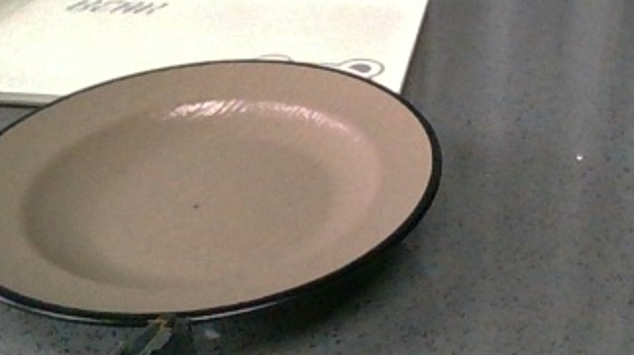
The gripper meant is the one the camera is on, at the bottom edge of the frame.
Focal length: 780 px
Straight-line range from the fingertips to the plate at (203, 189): 33 cm.
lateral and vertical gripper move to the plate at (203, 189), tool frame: 13 cm left, 14 cm down.
